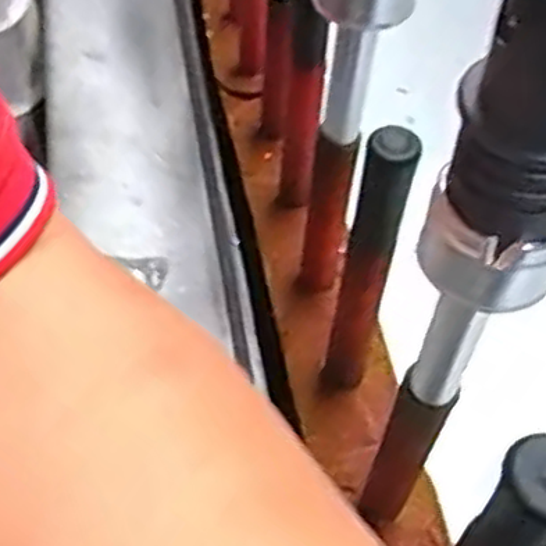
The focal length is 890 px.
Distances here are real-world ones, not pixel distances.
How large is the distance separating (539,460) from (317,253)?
7.61 inches

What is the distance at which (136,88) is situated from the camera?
1.733ft

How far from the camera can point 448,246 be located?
212 millimetres

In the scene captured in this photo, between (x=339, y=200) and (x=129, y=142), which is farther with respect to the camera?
(x=129, y=142)

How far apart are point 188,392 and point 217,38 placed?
37.3 cm

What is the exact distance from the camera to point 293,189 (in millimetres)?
431

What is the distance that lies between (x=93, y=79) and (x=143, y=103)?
0.040 m

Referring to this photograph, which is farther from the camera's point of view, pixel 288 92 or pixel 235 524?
pixel 288 92

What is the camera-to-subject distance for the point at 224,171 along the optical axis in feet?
1.604

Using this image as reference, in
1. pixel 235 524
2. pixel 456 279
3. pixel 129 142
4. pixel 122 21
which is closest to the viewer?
pixel 235 524

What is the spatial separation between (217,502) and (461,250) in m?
0.084

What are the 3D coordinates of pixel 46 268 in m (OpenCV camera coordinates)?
(-0.056, -0.001, 0.217)

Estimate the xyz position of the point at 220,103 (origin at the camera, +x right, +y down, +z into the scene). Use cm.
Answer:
(-3.0, -9.7, 49.9)

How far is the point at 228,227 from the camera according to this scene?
1.528ft

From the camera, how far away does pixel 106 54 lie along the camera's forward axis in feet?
1.790

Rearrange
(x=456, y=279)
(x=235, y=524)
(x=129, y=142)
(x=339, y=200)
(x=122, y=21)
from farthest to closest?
(x=122, y=21)
(x=129, y=142)
(x=339, y=200)
(x=456, y=279)
(x=235, y=524)

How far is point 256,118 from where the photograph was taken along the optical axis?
474mm

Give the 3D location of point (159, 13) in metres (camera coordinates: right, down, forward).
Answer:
(-0.075, -0.172, 0.573)

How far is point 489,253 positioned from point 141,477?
9.1cm

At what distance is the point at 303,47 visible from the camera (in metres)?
0.374

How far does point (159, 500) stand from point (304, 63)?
0.251 metres

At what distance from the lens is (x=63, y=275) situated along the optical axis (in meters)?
0.216
